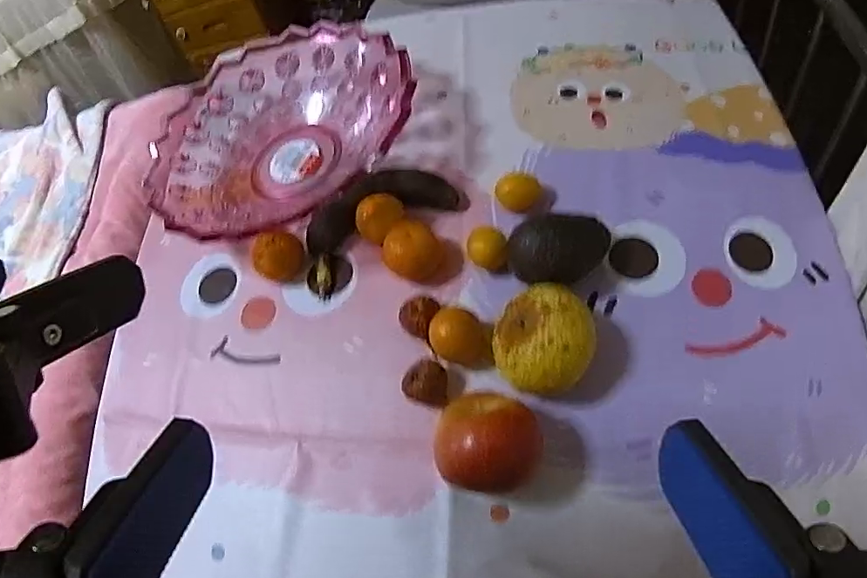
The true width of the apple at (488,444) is 6.5 cm.
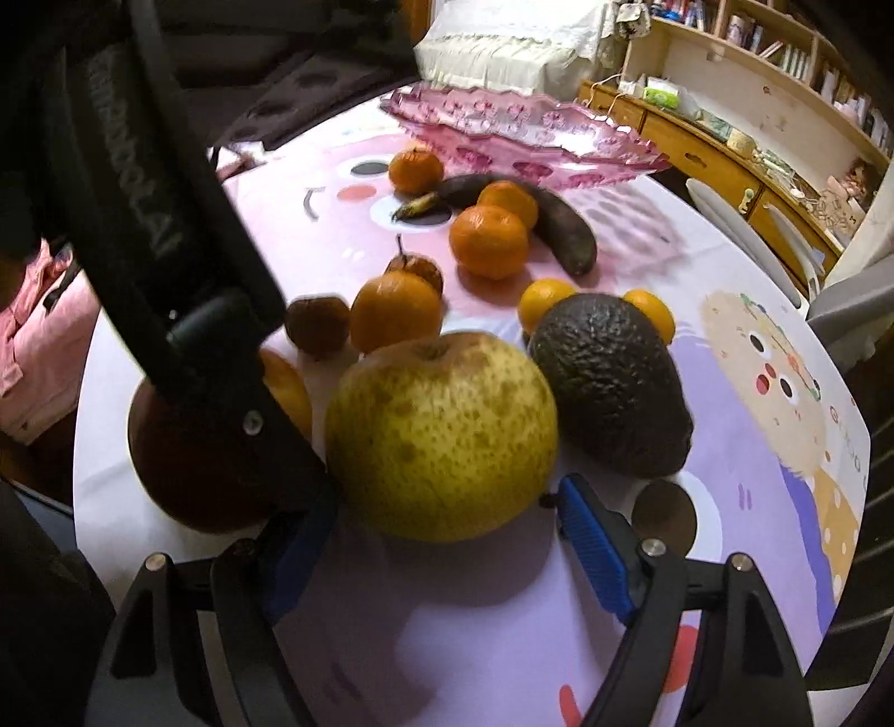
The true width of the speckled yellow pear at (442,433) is 6.8 cm.
